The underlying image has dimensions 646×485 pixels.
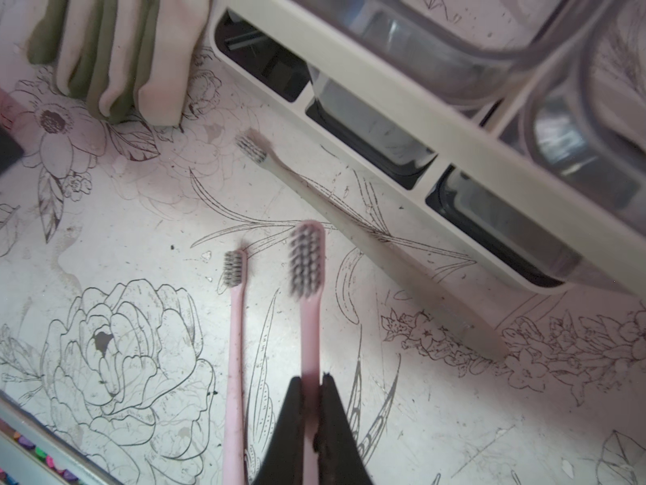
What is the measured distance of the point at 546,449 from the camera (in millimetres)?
148

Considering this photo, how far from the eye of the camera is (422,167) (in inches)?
5.49

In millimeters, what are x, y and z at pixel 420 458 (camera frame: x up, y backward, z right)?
(-111, -155, 54)

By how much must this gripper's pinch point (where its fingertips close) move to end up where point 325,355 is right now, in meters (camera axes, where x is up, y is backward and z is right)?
(-0.013, -0.066, 0.005)

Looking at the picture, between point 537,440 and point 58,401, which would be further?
point 58,401

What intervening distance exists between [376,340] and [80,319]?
0.201 metres

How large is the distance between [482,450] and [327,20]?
0.639 feet

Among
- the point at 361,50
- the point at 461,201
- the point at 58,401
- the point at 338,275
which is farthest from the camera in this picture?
the point at 58,401

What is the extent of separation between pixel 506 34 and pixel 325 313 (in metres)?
0.177

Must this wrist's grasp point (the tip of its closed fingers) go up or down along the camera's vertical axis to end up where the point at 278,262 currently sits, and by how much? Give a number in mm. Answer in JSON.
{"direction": "up", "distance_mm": 38}

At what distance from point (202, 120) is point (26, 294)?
178mm

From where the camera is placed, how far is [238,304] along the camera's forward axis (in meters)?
0.165

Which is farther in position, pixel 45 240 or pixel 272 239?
pixel 45 240

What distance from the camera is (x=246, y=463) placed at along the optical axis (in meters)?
0.167

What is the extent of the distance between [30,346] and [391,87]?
280 mm

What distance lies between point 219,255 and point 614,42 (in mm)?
242

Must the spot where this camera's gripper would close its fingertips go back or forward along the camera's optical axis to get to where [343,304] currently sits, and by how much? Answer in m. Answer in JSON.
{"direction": "forward", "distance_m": 0.065}

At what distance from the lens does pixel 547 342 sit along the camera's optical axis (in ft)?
0.487

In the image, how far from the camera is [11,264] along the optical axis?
19.1 cm

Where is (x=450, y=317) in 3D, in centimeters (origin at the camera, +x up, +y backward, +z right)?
(-3.6, -14.6, 6.6)

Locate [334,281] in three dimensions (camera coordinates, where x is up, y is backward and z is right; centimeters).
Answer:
(-2.1, -16.2, 0.6)

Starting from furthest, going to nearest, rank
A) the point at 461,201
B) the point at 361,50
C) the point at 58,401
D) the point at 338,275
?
the point at 58,401 → the point at 338,275 → the point at 461,201 → the point at 361,50

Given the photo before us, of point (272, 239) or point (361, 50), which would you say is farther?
point (272, 239)

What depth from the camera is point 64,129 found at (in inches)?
7.36

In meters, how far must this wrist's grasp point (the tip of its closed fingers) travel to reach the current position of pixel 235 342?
0.084

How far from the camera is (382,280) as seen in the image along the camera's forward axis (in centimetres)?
15.9

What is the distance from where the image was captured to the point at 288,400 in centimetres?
8.2
